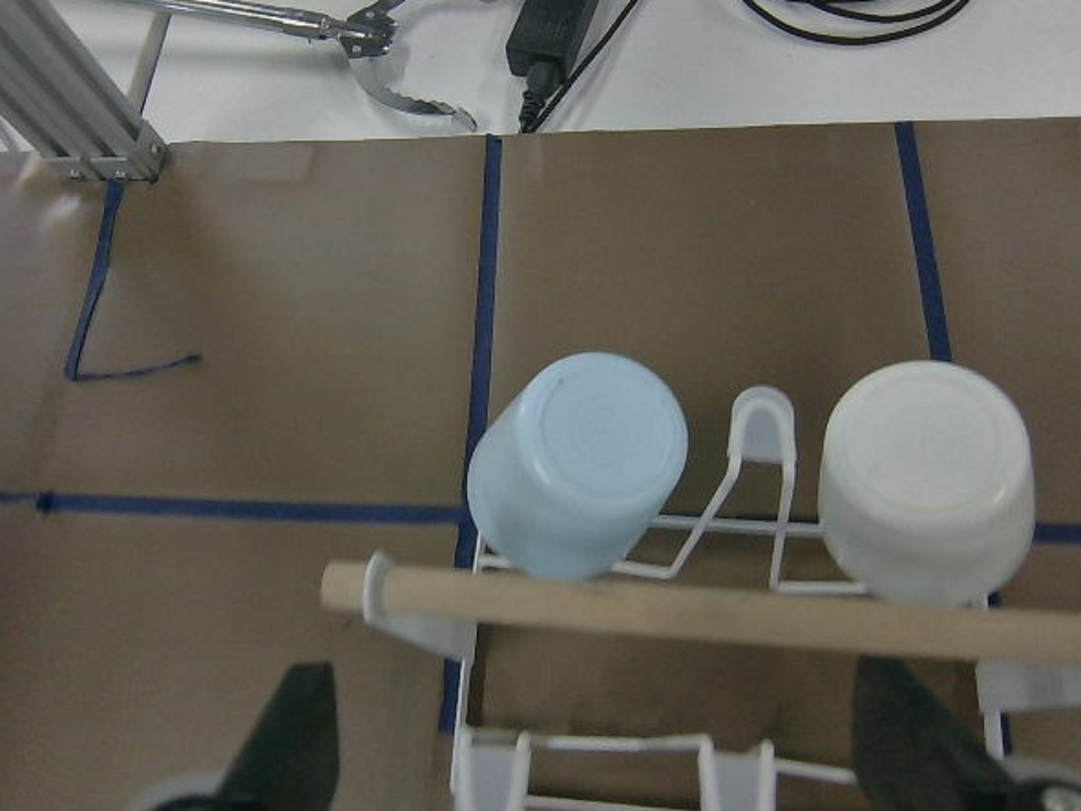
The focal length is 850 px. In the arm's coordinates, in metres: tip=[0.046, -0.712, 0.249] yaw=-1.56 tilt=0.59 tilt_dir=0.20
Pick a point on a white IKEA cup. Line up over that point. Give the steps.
White IKEA cup: pixel (574, 472)
Where the gripper would land: (629, 757)
Offset right in the picture ≈ -0.008 m
Offset up in the picture ≈ 0.073 m
Picture right, in the arm's axes = (cos(yaw), sin(yaw)) = (cos(-1.56), sin(-1.56)) = (0.011, -1.000)
Picture up, in the arm's axes = (-sin(yaw), cos(yaw)) = (1.000, 0.011)
Move = offset right * picture right + offset up * picture up = -0.008 * (0.011, -1.000) + 0.073 * (1.000, 0.011) = (0.073, 0.009) m
Goal = tip + move = (0.046, -0.712) + (0.073, 0.009) = (0.119, -0.703) m
Distance to move = sqrt(0.073^2 + 0.009^2) = 0.074 m
Lined up already (within 0.02 m)? 0.074 >= 0.02, so no
